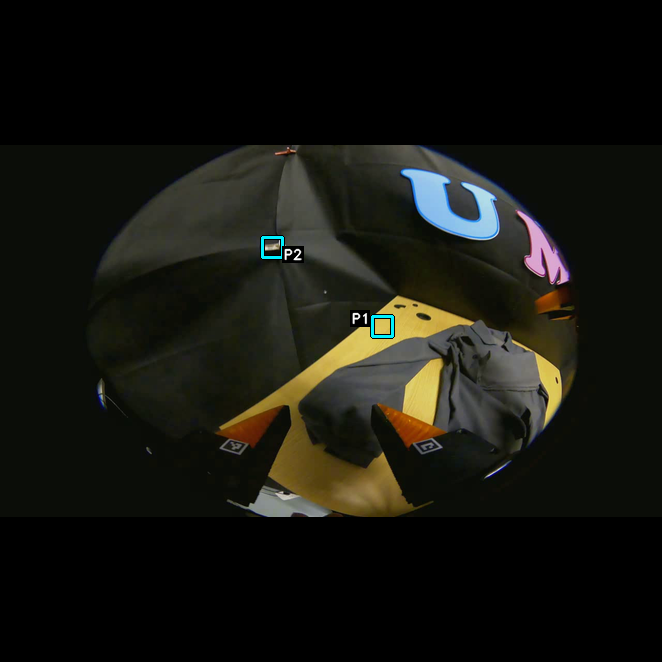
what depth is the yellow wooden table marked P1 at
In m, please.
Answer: Around 0.450 m.
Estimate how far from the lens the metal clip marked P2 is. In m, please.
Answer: Around 0.464 m.
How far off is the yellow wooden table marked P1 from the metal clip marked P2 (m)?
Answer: Around 0.460 m.
